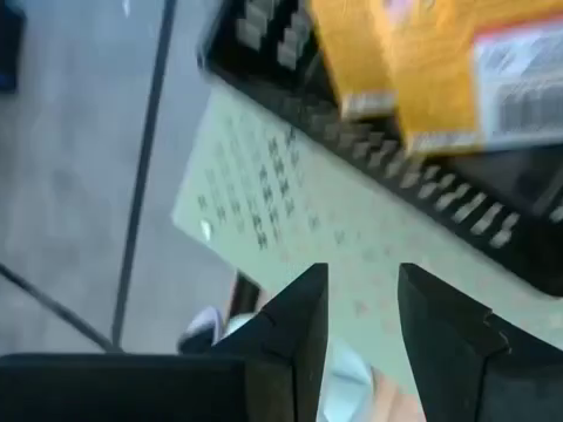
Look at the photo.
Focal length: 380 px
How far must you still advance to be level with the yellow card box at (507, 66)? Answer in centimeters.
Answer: 4.9 centimeters.
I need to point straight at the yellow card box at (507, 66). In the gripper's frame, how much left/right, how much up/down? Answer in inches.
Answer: Right by 2.1 inches, up by 2.3 inches.
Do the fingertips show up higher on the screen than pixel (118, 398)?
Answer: Yes.
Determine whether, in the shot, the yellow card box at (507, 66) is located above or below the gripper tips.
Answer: Above.
